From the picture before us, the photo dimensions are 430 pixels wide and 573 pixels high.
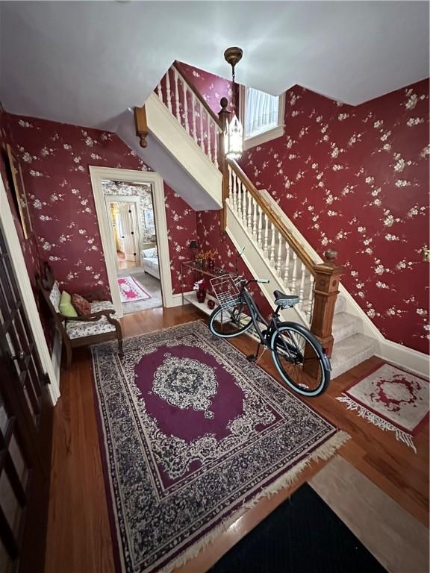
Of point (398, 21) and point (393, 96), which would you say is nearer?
point (398, 21)

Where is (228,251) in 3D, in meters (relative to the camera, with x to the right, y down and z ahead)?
(0.19, -0.51, 3.24)

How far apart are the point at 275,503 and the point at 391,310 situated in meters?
2.02

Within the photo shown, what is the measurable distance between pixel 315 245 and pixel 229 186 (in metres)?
1.32

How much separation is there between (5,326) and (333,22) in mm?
2456

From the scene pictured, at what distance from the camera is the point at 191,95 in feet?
9.43

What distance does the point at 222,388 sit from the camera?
2.01 meters

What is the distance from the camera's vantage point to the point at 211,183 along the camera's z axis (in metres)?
2.95

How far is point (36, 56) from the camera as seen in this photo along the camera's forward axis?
1543 millimetres

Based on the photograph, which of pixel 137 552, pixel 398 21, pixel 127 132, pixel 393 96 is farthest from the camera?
pixel 127 132

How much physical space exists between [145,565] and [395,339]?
2.59 meters

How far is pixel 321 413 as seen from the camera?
1.74 m

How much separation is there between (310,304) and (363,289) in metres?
0.70

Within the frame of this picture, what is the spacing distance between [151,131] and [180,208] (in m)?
1.34

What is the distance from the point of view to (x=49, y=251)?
116 inches

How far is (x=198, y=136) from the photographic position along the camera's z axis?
10.8 feet

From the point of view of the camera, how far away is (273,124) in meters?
3.03

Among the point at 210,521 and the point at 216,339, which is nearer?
the point at 210,521

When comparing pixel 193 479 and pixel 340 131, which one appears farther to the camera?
pixel 340 131

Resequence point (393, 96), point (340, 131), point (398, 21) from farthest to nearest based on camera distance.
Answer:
point (340, 131)
point (393, 96)
point (398, 21)

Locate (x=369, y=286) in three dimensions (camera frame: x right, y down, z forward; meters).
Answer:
(1.63, 0.00, 2.39)

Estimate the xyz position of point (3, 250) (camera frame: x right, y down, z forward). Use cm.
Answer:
(-138, -24, 148)

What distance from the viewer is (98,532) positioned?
1104 millimetres
